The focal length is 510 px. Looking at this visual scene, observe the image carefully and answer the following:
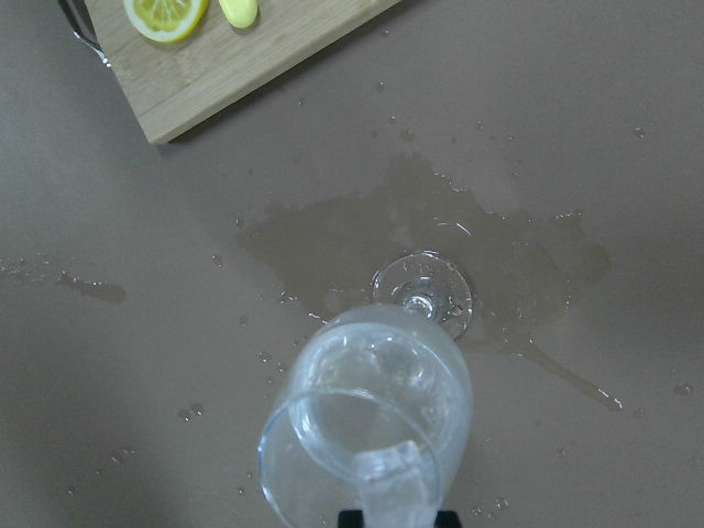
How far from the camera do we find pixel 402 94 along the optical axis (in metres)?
0.321

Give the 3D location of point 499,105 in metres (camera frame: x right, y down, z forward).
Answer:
(0.089, -0.095, 0.308)

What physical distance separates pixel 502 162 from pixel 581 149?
4.6cm

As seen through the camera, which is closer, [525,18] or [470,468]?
[525,18]

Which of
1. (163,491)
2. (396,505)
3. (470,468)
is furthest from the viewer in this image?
(163,491)

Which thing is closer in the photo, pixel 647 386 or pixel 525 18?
pixel 525 18

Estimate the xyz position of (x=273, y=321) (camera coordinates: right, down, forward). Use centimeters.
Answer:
(-6.0, 4.5, 38.1)

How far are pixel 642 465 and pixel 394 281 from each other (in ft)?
0.667

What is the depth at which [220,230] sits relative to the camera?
37.6 centimetres

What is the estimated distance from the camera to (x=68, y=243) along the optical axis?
1.359ft

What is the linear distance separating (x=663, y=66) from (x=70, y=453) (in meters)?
0.549

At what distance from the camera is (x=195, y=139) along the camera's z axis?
1.197ft

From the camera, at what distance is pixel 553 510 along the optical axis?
0.357 metres

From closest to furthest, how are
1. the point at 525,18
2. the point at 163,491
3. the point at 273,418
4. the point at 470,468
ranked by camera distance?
the point at 273,418 < the point at 525,18 < the point at 470,468 < the point at 163,491

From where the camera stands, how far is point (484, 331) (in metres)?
0.342

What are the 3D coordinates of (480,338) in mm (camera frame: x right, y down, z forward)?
(86, 51, 343)

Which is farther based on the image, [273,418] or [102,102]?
[102,102]

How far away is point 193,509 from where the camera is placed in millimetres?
443

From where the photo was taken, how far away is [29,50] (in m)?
0.384

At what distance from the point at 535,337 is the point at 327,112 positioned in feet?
0.661

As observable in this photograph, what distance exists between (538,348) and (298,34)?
25.2 cm

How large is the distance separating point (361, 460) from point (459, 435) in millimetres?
38

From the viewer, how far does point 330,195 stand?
0.348m
